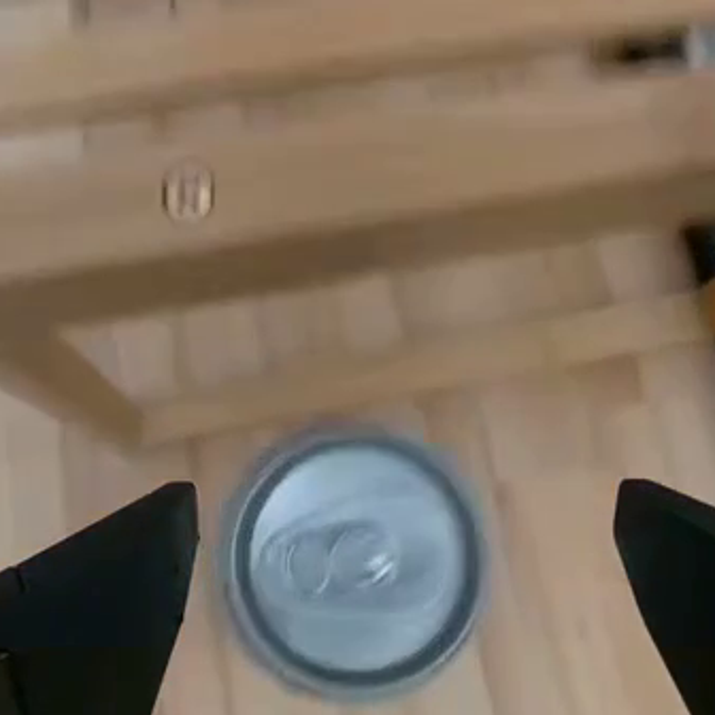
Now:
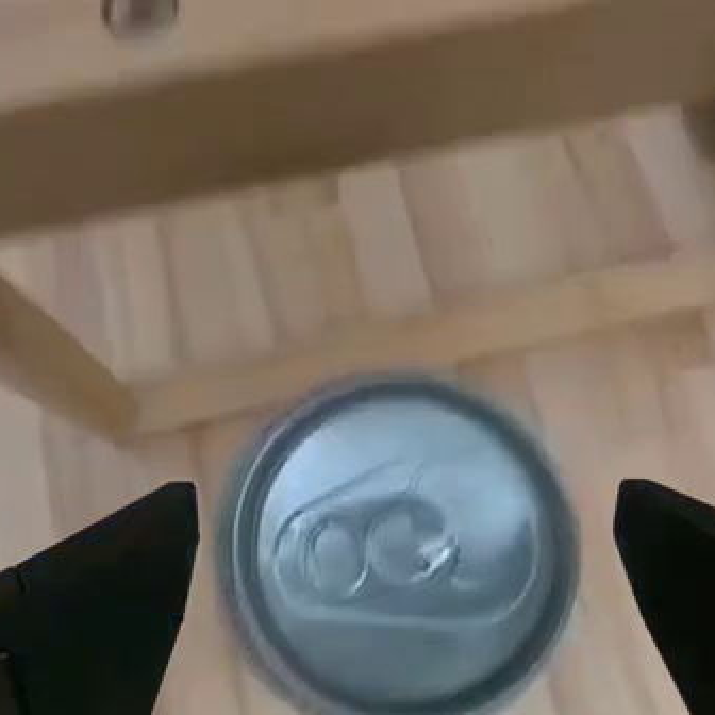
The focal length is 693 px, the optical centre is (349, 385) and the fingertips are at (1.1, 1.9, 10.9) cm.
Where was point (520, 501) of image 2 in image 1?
[445, 527]
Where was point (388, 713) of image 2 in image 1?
[345, 682]
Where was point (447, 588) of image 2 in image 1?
[389, 590]
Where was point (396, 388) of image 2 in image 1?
[360, 443]
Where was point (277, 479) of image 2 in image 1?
[266, 505]
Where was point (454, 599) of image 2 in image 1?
[393, 598]
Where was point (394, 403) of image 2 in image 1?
[355, 452]
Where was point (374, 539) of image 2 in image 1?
[335, 554]
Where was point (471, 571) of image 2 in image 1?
[406, 578]
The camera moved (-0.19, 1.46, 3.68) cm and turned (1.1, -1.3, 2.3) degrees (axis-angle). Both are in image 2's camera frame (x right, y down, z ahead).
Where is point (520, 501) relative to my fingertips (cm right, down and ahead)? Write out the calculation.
In image 1: (445, 527)
Lens distortion: small
Corrected for the turn = (445, 527) rotated by (-1.1, 1.3, -2.3) degrees = (467, 537)
Disparity in x = 467 - 520 = -53 px
Pixels from centre = 467 - 349 = 118 px
Depth = (focal length × move right - pixels from centre × move ahead) / disparity = (693 × (-0.19) - 118 × 3.68) / (-53) = (-131.67 - 434.24) / (-53) = -565.91 / (-53) = 10.7 cm
Right of the camera = (x - centre x) × depth / focal length = (520 - 349) × 10.7 / 693 = 2.6 cm
Down from the camera = (y - centre y) × depth / focal length = (501 - 385) × 10.7 / 693 = 1.8 cm
From the fingertips = (right, down, depth) - fingertips = (2.6, 1.8, 10.7) - (1.1, 1.9, 10.9) = (1.5, -0.1, -0.2) cm
Would closing now pinch that exact spot? yes
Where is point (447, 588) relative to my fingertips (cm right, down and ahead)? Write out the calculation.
In image 1: (389, 590)
Lens distortion: small
Corrected for the turn = (389, 590) rotated by (-1.1, 1.3, -2.3) degrees = (414, 603)
Disparity in x = 414 - 447 = -33 px
Pixels from centre = 414 - 349 = 65 px
Depth = (focal length × move right - pixels from centre × move ahead) / disparity = (693 × (-0.19) - 65 × 3.68) / (-33) = (-131.67 - 239.2) / (-33) = -370.87 / (-33) = 11.2 cm
Right of the camera = (x - centre x) × depth / focal length = (447 - 349) × 11.2 / 693 = 1.6 cm
Down from the camera = (y - centre y) × depth / focal length = (588 - 385) × 11.2 / 693 = 3.3 cm
From the fingertips = (right, down, depth) - fingertips = (1.6, 3.3, 11.2) - (1.1, 1.9, 10.9) = (0.5, 1.4, 0.3) cm
Would closing now pinch that exact spot? maybe
